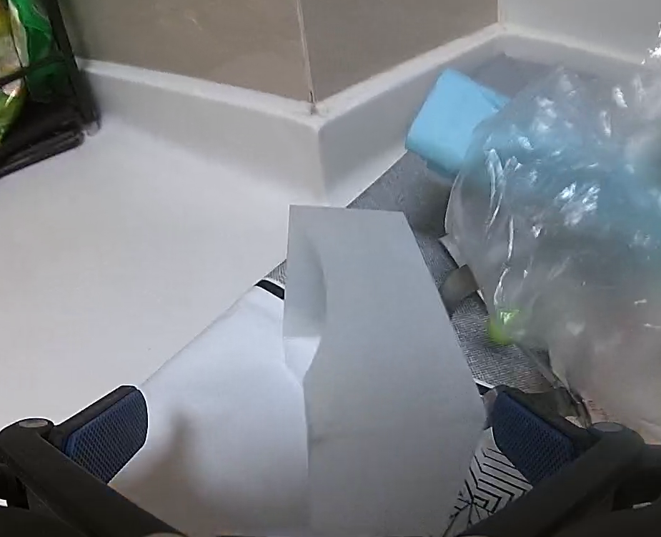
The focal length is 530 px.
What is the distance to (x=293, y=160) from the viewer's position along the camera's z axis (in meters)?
0.305

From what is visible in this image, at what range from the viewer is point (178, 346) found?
0.235 m

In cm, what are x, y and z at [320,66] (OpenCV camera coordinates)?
(-0.5, -11.0, 27.6)

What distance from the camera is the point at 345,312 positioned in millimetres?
142

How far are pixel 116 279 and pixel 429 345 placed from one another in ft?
0.684

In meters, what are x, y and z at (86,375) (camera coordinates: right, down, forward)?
(-0.114, 0.050, 0.227)

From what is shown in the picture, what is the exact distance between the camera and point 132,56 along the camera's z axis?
0.393m

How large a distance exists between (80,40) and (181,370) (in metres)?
0.393

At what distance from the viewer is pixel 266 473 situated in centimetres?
16.7

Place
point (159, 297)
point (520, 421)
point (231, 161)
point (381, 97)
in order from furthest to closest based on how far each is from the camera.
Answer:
1. point (231, 161)
2. point (381, 97)
3. point (159, 297)
4. point (520, 421)

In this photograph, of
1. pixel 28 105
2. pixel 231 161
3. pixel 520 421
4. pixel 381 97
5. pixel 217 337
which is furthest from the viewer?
pixel 28 105

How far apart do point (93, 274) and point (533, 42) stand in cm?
36.3

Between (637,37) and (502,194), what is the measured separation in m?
0.281

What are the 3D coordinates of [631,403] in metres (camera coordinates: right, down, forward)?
(0.086, 0.039, 0.132)

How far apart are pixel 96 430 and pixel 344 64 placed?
0.799 feet

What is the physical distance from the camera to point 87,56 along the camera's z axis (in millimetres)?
448

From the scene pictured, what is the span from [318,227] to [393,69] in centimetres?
18.5

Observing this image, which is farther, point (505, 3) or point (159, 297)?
point (505, 3)

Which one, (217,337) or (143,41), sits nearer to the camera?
(217,337)

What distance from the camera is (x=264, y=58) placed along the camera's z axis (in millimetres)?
290

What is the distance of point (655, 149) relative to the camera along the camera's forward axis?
0.124m

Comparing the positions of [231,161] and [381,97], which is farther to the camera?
[231,161]

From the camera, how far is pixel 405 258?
0.164m
